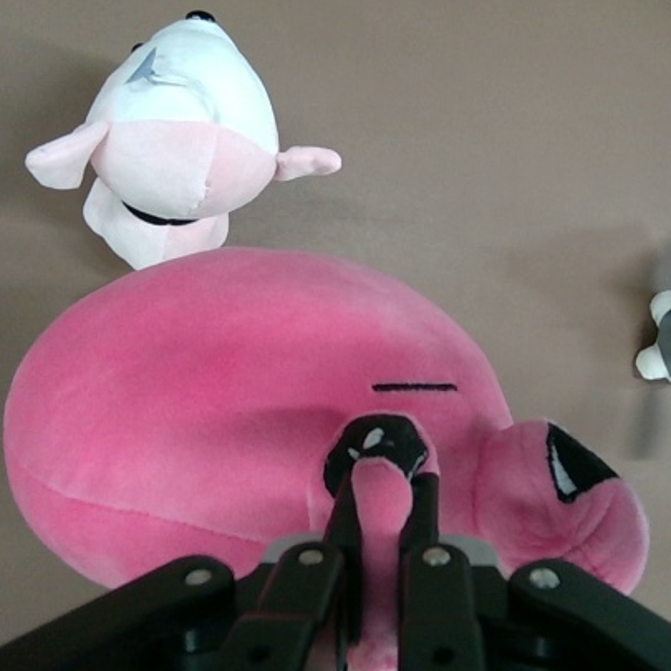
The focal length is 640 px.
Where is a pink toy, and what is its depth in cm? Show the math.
Location: (179, 413)
Edge pixels: (28, 353), (641, 568)
Apparent size = √((641 - 28)² + (568 - 353)²) = 650 px
True size ≈ 17.8 cm
Depth = focal length · true size / apparent size = 640 · 17.8 / 650 = 17.5 cm
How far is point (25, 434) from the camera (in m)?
0.17
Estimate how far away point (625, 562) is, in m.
0.16
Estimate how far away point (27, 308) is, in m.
0.43
